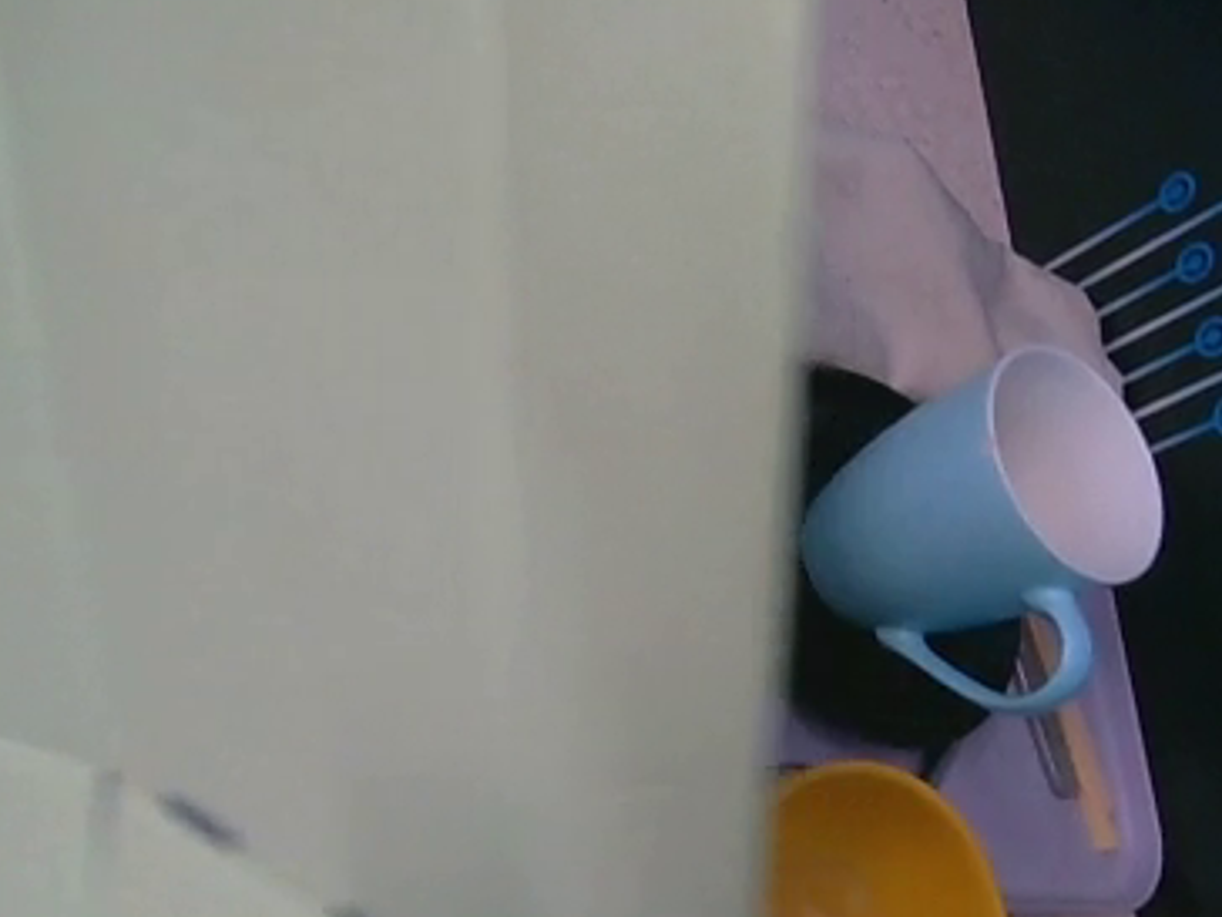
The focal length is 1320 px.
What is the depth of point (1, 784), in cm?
24.5
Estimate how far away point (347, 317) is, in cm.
14.9
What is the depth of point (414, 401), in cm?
14.6
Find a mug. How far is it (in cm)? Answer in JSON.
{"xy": [1012, 495], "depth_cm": 39.9}
